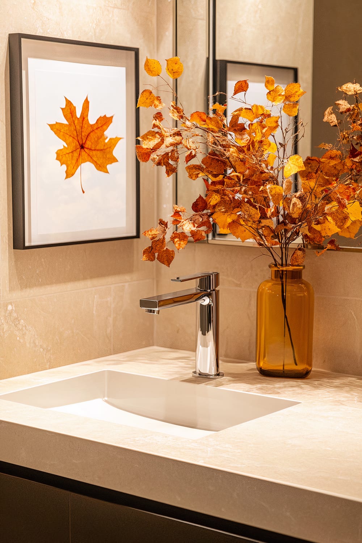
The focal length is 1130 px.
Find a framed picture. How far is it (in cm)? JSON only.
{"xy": [72, 141], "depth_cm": 210.5}
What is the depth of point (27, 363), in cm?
209.4
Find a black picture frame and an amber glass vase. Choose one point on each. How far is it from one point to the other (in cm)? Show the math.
Black picture frame: at (20, 139), depth ≈ 201.4 cm
Amber glass vase: at (284, 323), depth ≈ 202.5 cm
Offset across the image ≈ 57.4 cm
Depth offset = 202.5 - 201.4 = 1.1 cm
Total distance = √(offset across the image² + depth offset²) = √(57.4² + 1.1²) = 57.4 cm
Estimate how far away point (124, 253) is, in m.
2.281
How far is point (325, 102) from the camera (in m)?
2.062
